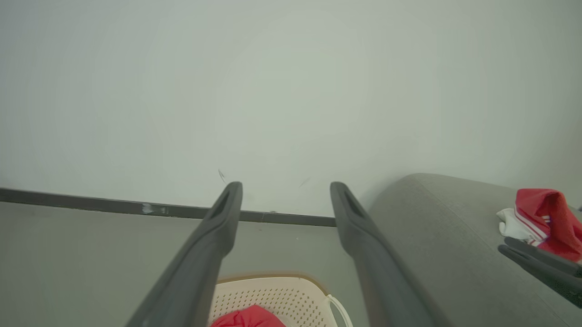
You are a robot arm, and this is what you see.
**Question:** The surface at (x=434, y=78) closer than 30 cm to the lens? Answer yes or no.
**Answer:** no

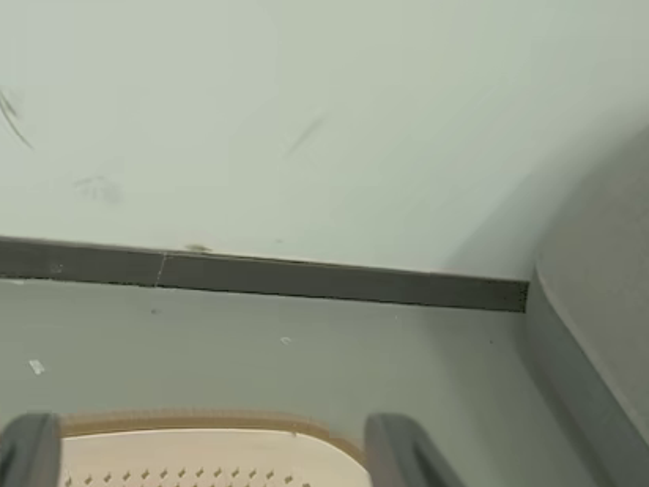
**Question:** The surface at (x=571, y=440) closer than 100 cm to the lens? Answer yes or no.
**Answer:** yes

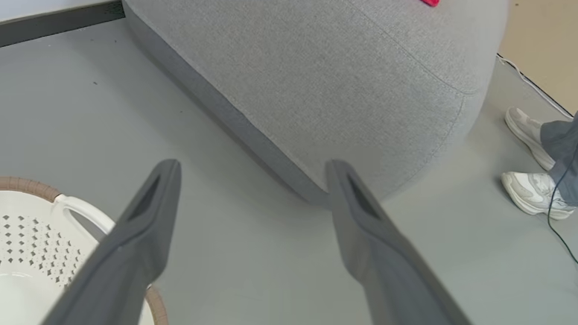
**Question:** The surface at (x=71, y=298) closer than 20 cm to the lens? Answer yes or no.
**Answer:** yes

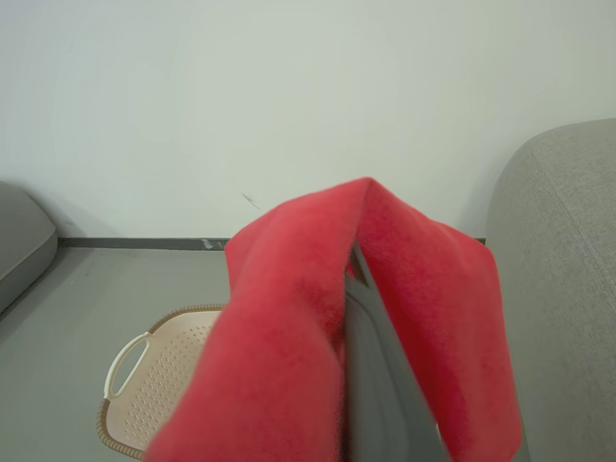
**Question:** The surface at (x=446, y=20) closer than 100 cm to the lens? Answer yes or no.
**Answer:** yes

